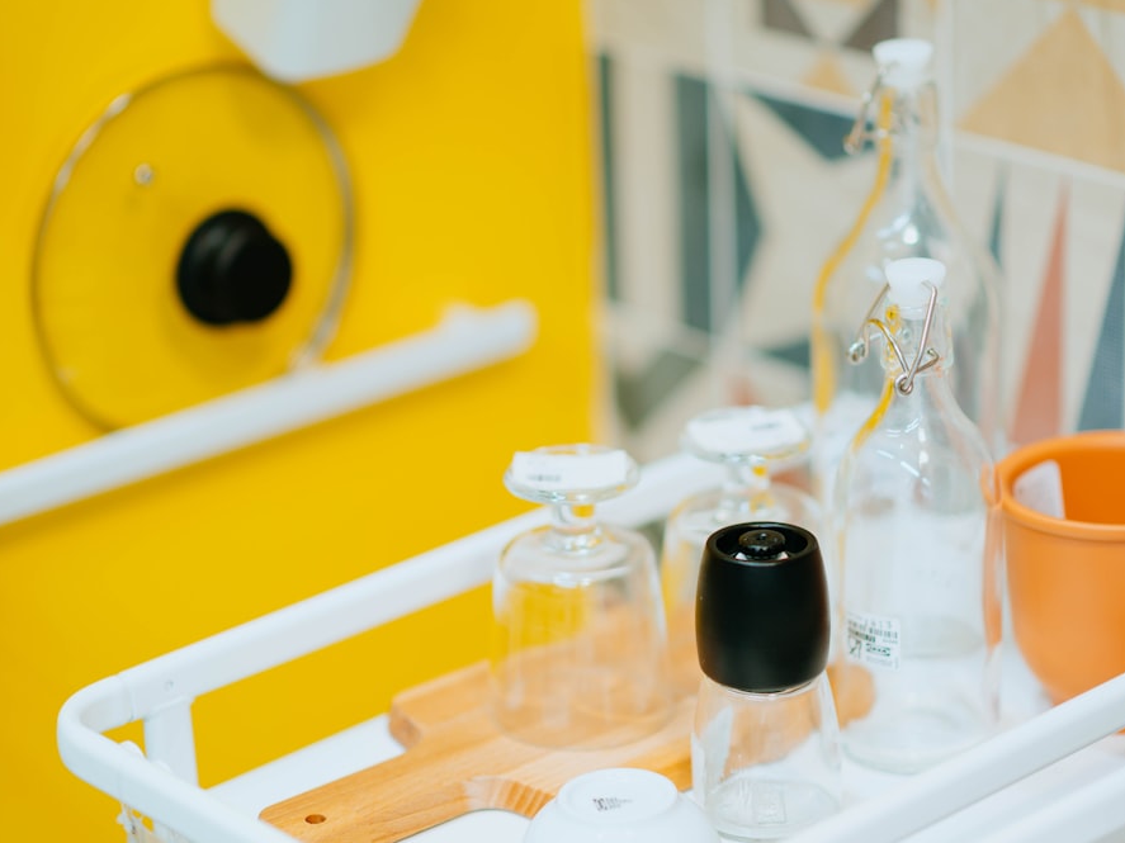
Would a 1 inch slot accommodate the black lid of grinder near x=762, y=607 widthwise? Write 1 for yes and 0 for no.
0
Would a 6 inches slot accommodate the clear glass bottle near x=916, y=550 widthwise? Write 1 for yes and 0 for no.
1
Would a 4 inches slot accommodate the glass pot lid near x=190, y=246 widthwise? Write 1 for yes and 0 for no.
0
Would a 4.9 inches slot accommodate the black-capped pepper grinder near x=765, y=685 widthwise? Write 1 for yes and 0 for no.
1
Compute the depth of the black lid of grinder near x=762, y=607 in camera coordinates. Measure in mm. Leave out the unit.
1169
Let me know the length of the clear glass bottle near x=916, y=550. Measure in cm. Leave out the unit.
25.4
